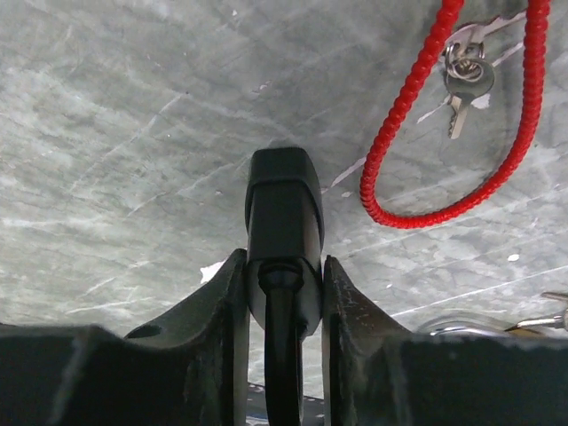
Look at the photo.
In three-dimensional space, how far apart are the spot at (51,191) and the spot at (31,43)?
6.0 cm.

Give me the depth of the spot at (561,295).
23.6 cm.

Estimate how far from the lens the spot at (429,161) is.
14.7 cm.

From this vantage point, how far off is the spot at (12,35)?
10.8 cm.

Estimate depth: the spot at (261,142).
13.8 cm.

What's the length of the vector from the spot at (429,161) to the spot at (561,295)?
16.9 cm.

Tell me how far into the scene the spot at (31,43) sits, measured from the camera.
11.0 cm.

